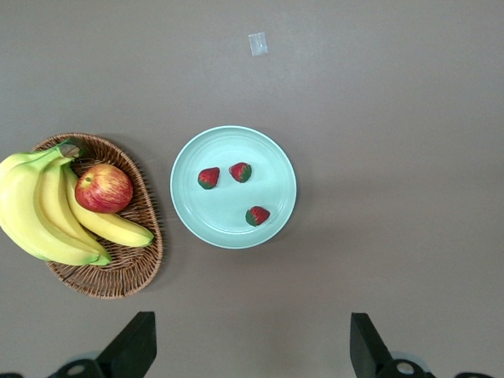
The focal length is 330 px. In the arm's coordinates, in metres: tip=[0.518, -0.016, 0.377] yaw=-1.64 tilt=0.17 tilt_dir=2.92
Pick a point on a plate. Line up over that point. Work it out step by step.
Plate: at (223, 221)
Where the gripper would land: (274, 173)
Error right in the picture ≈ -0.087 m
Error up in the picture ≈ -0.080 m
Picture right, in the arm's axes = (cos(yaw), sin(yaw)) = (cos(-1.64), sin(-1.64)) = (-0.069, -0.998)
Picture up, in the arm's axes = (-sin(yaw), cos(yaw)) = (0.998, -0.069)
Move = error right * picture right + error up * picture up = -0.087 * (-0.069, -0.998) + (-0.080) * (0.998, -0.069) = (-0.074, 0.092) m
New position = tip + move = (0.518, -0.016) + (-0.074, 0.092) = (0.444, 0.076) m
Length of the move = sqrt((-0.074)^2 + 0.092^2) = 0.118 m
Lined up to begin with (within 0.02 m)? 0.118 >= 0.02, so no
